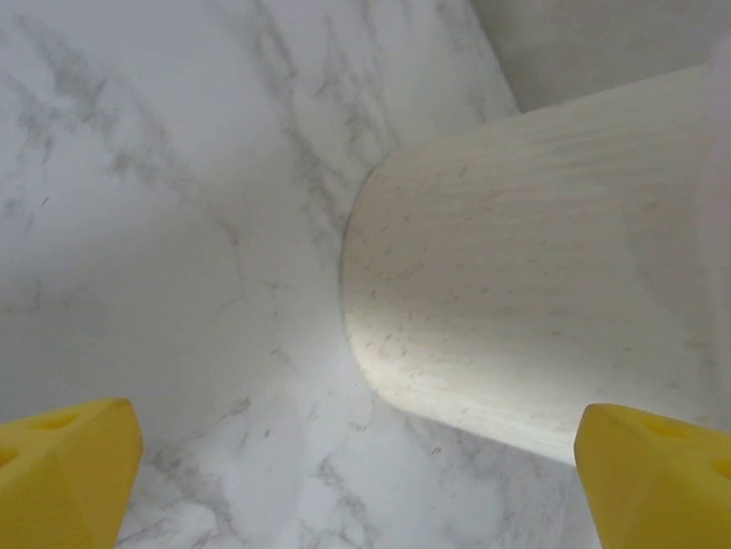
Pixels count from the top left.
> Does the camera see the spot at pixel (249,356) from a shorter distance than the spot at pixel (32,220)?
[A] No [B] Yes
A
> Would the spot at pixel (286,473) be more than 48 centimeters from the camera in this shot?
[A] No [B] Yes
A
> distance from camera to the spot at pixel (502,425)?
[A] 28 centimeters [B] 15 centimeters [C] 54 centimeters [D] 102 centimeters
A
> Tell me the distance from the viewpoint to the spot at pixel (148,41).
[A] 22 centimeters [B] 47 centimeters
A
> What distance is the spot at pixel (155,432) from the camera at?
[A] 23 centimeters [B] 12 centimeters
A
> If you measured straight from the spot at pixel (32,220) to the spot at pixel (286,473) with a ruler, what would you get?
[A] 20 centimeters [B] 10 centimeters [C] 3 centimeters [D] 6 centimeters
A
> Distance between the spot at pixel (249,356) and the spot at pixel (159,138) please
[A] 12 centimeters [B] 6 centimeters
A
> Give the depth of the spot at pixel (159,138) relative to the camera.
[A] 42 centimeters [B] 23 centimeters
B
